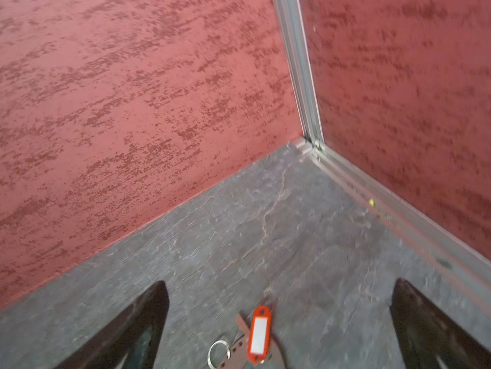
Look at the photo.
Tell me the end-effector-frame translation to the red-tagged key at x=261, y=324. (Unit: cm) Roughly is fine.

left 1 cm; down 17 cm; forward 9 cm

